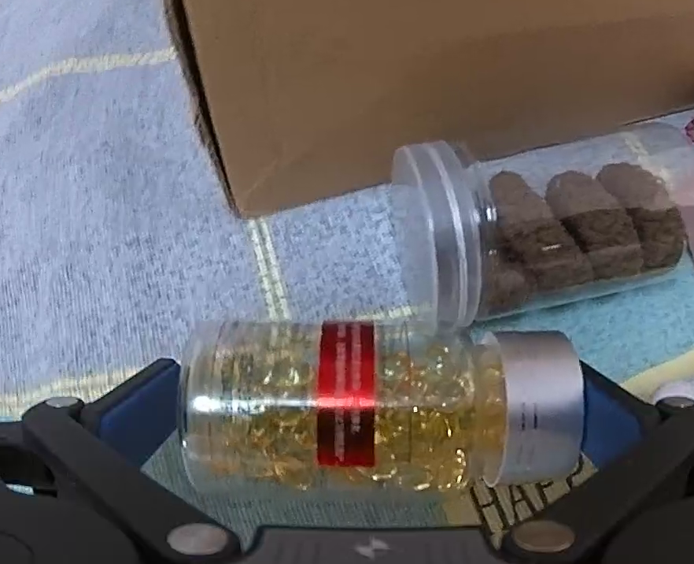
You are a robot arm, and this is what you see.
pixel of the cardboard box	(x=496, y=29)
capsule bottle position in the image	(x=370, y=411)
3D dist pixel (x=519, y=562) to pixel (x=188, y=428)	80 mm
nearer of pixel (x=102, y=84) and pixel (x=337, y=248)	Pixel (x=337, y=248)
